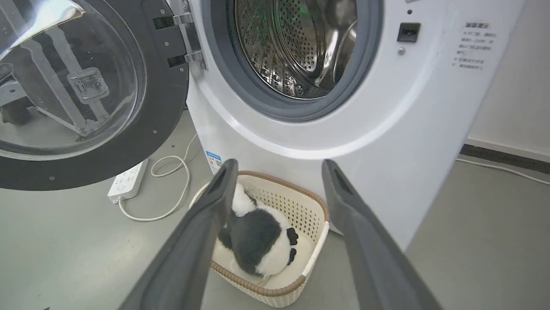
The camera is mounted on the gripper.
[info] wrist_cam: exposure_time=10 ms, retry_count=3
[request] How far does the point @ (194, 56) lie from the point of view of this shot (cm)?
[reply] Maybe 46.4 cm.
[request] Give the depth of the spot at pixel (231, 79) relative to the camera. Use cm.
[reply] Looks like 46.7 cm.
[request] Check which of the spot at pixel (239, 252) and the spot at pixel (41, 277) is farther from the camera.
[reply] The spot at pixel (41, 277) sits farther back.
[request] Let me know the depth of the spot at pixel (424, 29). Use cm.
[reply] Estimated at 23.9 cm.
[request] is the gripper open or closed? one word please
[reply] open
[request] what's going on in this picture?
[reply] a gripper is over a cream basket with a black and white plush-looking item in it, in front of a white front-loading washing machine with its door open.
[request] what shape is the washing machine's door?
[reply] round, like a circle
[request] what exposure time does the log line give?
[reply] the log gives an exposure time of 10 ms.
